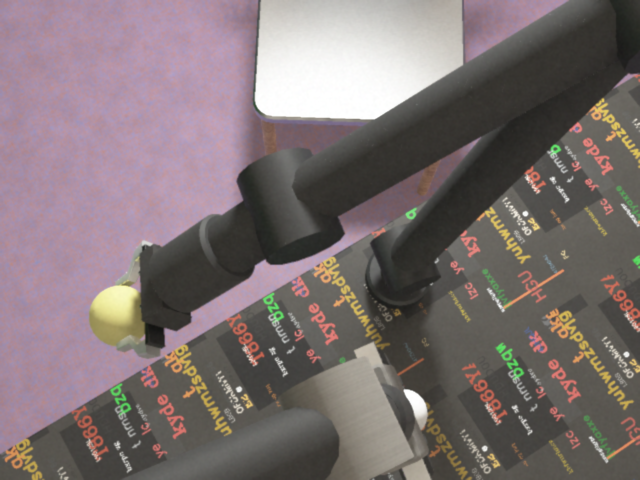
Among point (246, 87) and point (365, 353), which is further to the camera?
point (246, 87)

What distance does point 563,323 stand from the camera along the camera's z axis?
3.581 feet

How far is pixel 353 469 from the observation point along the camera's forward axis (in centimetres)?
43.5

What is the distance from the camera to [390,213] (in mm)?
2102

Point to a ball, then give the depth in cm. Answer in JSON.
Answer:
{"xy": [116, 315], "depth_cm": 74.1}

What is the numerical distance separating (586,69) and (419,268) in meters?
0.456

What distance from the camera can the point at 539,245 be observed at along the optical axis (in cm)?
112.1

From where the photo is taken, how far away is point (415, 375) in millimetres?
1069

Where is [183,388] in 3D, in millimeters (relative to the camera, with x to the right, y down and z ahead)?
(-176, 191, 1060)

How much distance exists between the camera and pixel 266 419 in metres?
0.443

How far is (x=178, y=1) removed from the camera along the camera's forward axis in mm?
2262

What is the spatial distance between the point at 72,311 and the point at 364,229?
75.2cm

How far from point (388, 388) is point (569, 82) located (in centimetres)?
23.5

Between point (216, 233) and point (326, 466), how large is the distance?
0.906 ft

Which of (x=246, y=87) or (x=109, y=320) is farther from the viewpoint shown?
(x=246, y=87)

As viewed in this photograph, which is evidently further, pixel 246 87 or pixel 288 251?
pixel 246 87

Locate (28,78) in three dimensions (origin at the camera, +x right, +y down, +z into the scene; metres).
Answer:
(-0.777, -0.430, 2.190)

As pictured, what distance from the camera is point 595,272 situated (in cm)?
111.2
